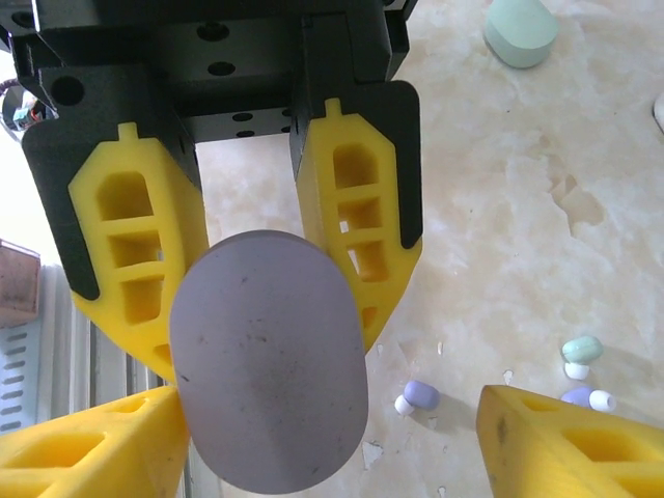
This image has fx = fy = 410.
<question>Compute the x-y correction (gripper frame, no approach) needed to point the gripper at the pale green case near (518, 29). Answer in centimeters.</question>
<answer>14.0cm right; 9.2cm up</answer>
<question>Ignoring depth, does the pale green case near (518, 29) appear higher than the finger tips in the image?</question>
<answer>yes</answer>
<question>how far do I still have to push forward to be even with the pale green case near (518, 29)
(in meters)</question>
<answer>0.278m</answer>
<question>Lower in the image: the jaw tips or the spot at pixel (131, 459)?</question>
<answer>the spot at pixel (131, 459)</answer>
